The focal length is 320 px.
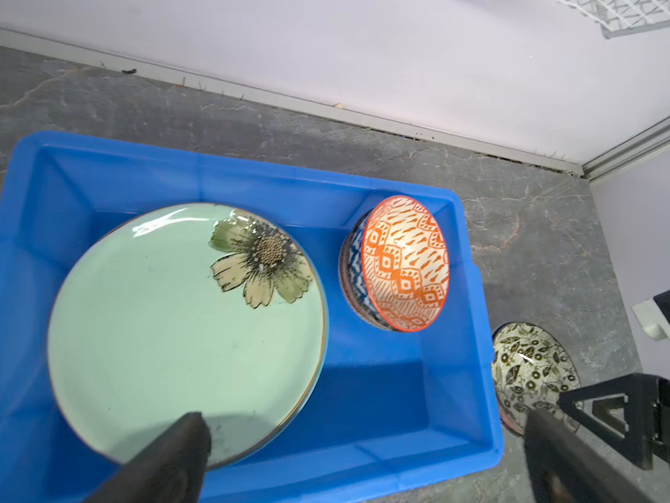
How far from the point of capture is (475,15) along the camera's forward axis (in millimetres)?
352

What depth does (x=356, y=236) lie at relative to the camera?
0.941ft

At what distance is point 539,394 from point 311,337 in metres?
0.288

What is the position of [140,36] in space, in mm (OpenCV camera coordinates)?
(-214, -223, 373)

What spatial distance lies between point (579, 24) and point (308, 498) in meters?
0.532

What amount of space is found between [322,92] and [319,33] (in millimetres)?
84

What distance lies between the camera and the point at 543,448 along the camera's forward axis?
0.268ft

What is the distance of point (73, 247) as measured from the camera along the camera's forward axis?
0.281m

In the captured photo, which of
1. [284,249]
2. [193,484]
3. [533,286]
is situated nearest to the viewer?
[193,484]

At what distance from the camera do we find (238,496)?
0.737 ft

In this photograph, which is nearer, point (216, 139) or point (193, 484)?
point (193, 484)

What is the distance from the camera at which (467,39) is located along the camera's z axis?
37.8 cm

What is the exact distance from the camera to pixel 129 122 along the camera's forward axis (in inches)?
13.95

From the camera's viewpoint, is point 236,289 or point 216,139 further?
point 216,139

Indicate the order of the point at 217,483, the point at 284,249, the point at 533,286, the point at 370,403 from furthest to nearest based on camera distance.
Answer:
1. the point at 533,286
2. the point at 370,403
3. the point at 284,249
4. the point at 217,483

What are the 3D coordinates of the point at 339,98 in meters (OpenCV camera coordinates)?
(0.008, -0.204, 0.458)

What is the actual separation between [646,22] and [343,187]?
0.238 metres

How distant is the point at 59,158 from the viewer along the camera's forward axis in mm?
245

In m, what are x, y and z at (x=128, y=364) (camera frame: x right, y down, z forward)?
(-0.154, 0.079, 0.257)

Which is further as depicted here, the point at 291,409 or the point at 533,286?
the point at 533,286

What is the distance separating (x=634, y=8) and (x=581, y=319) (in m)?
0.438

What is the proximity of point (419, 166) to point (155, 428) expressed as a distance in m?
0.411

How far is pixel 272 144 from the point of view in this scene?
1.309 feet
